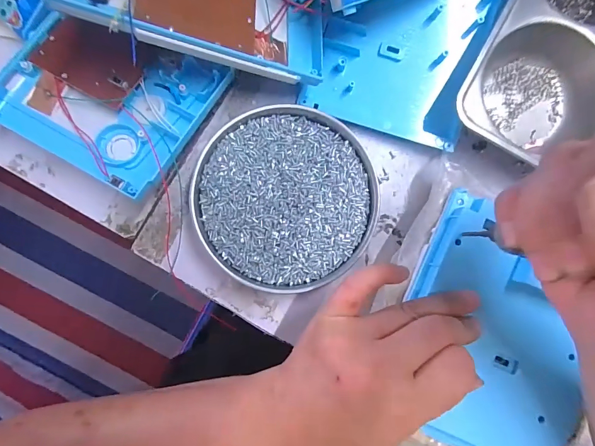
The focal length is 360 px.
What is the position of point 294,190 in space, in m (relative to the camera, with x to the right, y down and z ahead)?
(-0.003, -0.025, 0.282)

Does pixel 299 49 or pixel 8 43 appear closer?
pixel 299 49

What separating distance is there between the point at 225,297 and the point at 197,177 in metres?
0.096

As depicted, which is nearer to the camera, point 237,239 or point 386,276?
point 386,276

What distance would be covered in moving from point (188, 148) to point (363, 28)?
166 millimetres

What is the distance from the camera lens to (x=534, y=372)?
23.3cm

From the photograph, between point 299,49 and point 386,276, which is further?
point 299,49

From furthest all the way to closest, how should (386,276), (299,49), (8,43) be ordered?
(8,43) > (299,49) > (386,276)

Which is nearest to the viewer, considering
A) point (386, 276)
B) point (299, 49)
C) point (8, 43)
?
point (386, 276)

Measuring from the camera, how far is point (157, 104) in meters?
0.261

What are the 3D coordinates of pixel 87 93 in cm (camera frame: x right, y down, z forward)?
(-14.7, -9.1, 25.4)

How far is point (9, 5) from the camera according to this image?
260mm

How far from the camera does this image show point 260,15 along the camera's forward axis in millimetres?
255

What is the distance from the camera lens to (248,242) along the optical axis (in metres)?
0.279

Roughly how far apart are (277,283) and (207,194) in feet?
0.280

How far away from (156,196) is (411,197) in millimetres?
204

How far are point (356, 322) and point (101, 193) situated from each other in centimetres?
21.8

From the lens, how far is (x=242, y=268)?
27.5 centimetres

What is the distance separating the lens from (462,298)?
0.222m

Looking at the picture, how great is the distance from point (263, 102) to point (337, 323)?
0.186 m

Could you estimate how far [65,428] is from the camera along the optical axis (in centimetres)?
22.9

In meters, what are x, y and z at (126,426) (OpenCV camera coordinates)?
(-0.104, 0.124, 0.220)

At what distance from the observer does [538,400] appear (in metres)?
0.232
